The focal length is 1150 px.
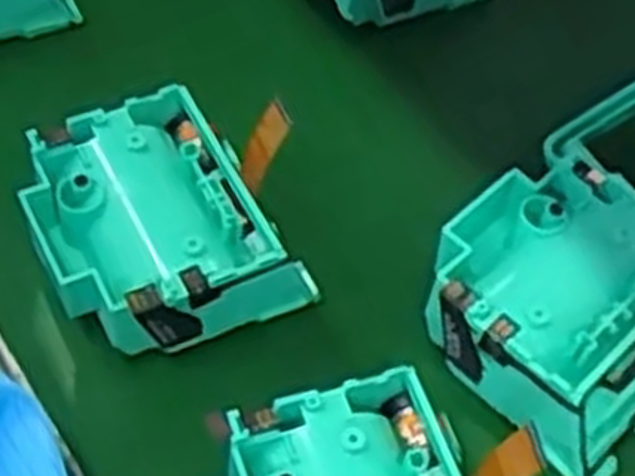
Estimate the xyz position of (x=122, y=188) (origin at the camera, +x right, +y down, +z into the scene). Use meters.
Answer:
(-0.061, -0.016, 0.357)

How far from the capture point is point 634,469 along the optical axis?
0.354m

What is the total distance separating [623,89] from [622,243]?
0.268ft

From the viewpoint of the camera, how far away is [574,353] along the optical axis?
33.5 centimetres

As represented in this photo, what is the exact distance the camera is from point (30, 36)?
1.459ft

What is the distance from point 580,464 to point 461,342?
0.158 feet

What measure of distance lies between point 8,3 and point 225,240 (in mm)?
142

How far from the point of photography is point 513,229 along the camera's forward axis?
36.7cm

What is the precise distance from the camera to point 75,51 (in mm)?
458

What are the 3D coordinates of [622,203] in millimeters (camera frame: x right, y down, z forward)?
(95, -11, 369)

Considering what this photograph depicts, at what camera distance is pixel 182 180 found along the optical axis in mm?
360

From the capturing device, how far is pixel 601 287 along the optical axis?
13.86 inches

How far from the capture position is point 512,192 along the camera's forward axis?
0.371 m

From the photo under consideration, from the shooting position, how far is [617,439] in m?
0.353

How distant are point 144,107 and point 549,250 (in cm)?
13.7

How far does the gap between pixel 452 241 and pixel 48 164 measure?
12.8 centimetres

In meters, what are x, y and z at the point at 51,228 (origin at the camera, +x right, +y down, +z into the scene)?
(-0.084, -0.003, 0.361)

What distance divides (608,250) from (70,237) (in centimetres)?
16.7
